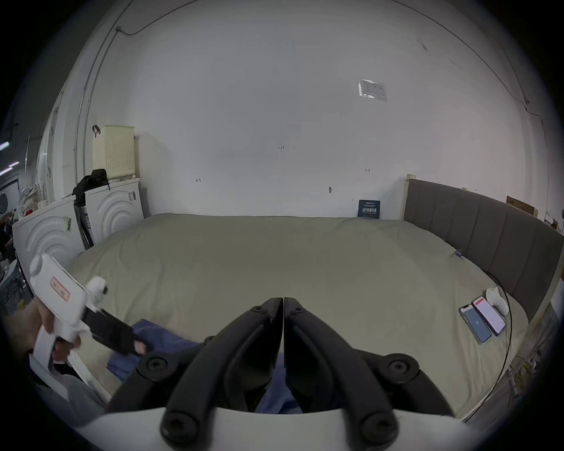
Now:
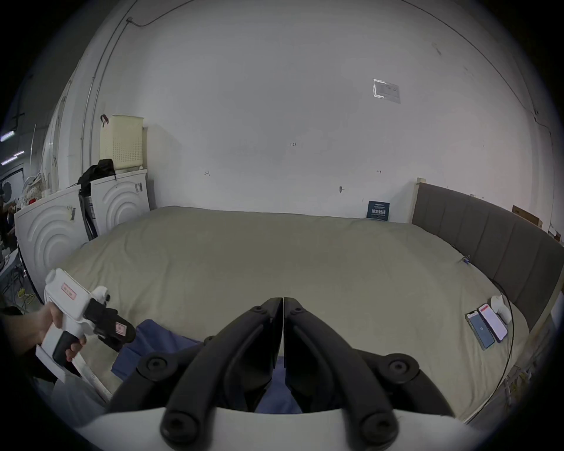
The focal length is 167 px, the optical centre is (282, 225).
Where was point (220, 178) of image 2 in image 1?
[211, 183]
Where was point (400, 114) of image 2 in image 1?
[387, 112]
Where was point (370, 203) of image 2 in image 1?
[360, 201]
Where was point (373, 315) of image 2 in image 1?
[361, 312]
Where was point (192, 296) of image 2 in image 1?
[185, 298]
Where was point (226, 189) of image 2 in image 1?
[217, 195]
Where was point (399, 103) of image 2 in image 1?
[386, 101]
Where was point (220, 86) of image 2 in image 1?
[209, 92]
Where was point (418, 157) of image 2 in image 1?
[407, 153]
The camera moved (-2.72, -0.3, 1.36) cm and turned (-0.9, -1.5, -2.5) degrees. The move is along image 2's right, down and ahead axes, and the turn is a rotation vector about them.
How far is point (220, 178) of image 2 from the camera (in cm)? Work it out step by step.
Match in image 1: (211, 183)
Lens distortion: small
Corrected for the turn = (211, 183) rotated by (0.9, 1.5, 2.5) degrees = (218, 178)
Shift in x = 218 - 220 = -2 px, too small to triangulate
Depth ~ 113.2 cm
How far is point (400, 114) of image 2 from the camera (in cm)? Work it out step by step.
Match in image 1: (387, 112)
Lens distortion: too large to triangulate
Depth ~ 82.4 cm
